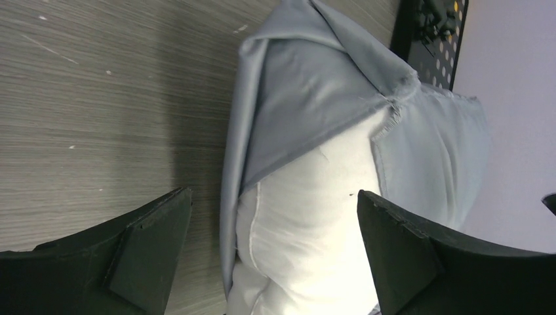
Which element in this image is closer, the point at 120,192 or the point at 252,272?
the point at 252,272

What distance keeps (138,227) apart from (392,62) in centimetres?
19.5

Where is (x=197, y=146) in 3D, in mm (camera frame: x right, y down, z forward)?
(-92, -15, 324)

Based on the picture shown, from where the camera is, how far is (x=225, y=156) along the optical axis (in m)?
0.232

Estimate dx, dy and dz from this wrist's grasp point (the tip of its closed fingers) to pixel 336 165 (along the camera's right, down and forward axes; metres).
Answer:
(0.044, -0.014, 0.055)

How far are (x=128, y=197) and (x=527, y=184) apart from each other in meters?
0.860

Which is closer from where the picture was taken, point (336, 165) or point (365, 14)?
point (336, 165)

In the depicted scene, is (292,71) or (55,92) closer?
(292,71)

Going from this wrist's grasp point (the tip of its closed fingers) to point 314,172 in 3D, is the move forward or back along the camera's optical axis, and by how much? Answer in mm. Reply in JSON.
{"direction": "forward", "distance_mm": 54}

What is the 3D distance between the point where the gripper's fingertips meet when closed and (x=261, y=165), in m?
0.065

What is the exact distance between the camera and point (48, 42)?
22.1cm

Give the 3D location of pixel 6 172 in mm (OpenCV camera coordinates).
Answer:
(-208, 10, 215)

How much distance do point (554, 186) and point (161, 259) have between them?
874 millimetres

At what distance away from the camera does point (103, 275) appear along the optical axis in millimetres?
75

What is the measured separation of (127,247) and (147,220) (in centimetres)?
1.5

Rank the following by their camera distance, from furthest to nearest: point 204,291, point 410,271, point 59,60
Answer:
point 204,291
point 59,60
point 410,271

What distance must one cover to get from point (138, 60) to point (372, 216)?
255 millimetres

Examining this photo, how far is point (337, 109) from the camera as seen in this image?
19.9 centimetres

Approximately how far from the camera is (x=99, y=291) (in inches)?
2.88

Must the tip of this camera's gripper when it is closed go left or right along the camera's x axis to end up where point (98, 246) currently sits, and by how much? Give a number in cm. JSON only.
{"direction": "left", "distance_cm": 4.4}

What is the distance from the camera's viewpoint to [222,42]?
0.326 metres

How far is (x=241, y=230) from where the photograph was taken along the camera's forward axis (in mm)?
227

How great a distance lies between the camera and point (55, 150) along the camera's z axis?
9.20 inches

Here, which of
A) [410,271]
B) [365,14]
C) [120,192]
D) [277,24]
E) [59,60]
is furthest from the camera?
[365,14]

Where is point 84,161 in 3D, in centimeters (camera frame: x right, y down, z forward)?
(-17.2, 0.1, 24.9)

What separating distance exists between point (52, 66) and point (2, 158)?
0.261ft

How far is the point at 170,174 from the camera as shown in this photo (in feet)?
1.003
